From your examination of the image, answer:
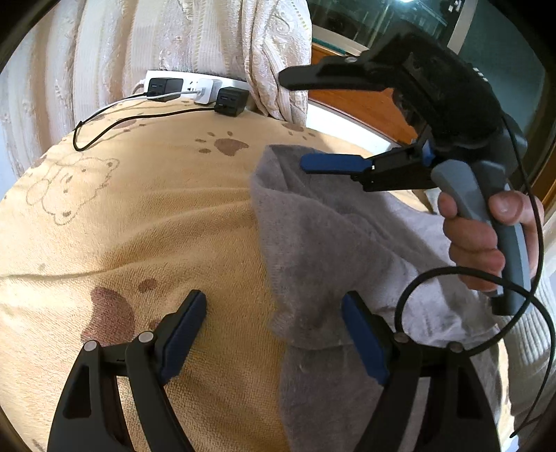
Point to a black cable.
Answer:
(108, 128)

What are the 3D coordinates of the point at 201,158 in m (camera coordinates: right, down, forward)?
(-0.075, -0.081, 0.201)

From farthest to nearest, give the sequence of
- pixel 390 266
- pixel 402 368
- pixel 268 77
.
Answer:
pixel 268 77 > pixel 390 266 > pixel 402 368

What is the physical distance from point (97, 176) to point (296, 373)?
226 mm

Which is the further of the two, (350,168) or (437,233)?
(437,233)

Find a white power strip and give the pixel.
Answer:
(195, 87)

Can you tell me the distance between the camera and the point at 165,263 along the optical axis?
12.2cm

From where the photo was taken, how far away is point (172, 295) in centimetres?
11.1

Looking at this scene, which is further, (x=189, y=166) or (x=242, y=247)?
(x=189, y=166)

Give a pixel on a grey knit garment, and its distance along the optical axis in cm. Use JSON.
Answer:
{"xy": [323, 250], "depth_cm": 12.8}

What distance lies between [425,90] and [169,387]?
198 mm

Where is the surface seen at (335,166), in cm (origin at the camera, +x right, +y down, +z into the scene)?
(4.9, -5.7, 16.0)

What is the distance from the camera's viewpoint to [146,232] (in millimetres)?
130

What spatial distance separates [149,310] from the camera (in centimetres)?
10.1

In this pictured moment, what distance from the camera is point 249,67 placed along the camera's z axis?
0.767 ft

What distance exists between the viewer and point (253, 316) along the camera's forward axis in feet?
0.393

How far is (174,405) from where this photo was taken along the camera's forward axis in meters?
0.073

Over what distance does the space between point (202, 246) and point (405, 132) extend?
43.7cm

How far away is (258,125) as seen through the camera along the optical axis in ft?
0.967

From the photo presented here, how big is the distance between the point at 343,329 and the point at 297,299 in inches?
1.36

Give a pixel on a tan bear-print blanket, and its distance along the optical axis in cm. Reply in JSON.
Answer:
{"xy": [139, 223], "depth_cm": 13.3}
